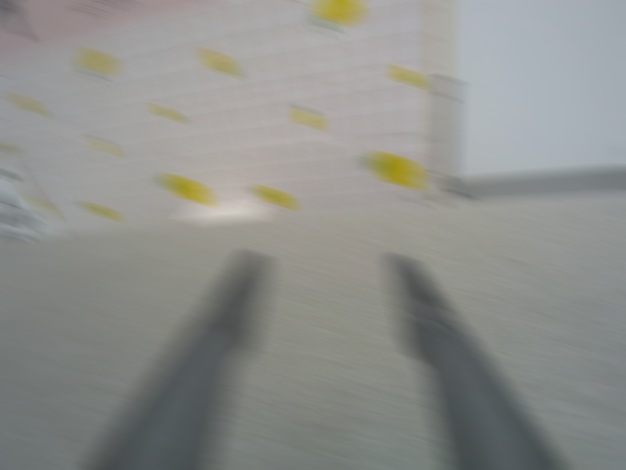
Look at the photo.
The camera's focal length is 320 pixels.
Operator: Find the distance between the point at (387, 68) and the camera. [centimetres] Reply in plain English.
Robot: By my estimate, the point at (387, 68) is 68.3 centimetres from the camera.
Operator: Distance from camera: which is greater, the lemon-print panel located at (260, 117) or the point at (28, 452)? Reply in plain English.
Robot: Between the lemon-print panel located at (260, 117) and the point at (28, 452), the greater distance from the camera belongs to the lemon-print panel located at (260, 117).
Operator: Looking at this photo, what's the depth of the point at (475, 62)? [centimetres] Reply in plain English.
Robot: Seen from the camera, the point at (475, 62) lies at a depth of 78.3 centimetres.
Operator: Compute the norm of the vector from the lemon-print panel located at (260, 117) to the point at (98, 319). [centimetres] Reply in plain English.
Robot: The vector from the lemon-print panel located at (260, 117) to the point at (98, 319) has a length of 65.2 centimetres.
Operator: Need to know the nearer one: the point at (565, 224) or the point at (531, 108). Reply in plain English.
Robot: In the depth comparison of the point at (565, 224) and the point at (531, 108), the closer one is the point at (565, 224).
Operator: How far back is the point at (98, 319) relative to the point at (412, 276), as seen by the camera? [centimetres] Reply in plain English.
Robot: Compared with the point at (412, 276), the point at (98, 319) is farther from the lens by 15.1 centimetres.
